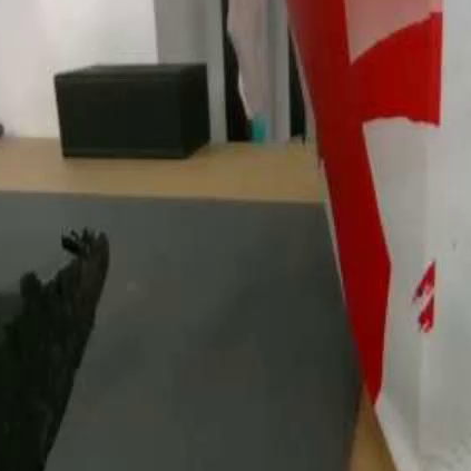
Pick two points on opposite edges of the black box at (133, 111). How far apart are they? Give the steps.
True span ≈ 22.6 cm
Edge pixels: (57, 111), (208, 111)
Span in the image = 208 - 57 = 151 px
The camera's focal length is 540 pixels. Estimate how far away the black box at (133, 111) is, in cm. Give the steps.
Depth = focal length × true span / span in the image = 540 × 22.6 / 151 = 80.8 cm
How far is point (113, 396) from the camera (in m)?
0.354
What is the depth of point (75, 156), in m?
0.829
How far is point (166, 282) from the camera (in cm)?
48.3
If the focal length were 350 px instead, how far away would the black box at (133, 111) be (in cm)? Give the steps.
Depth = focal length × true span / span in the image = 350 × 22.6 / 151 = 52.4 cm
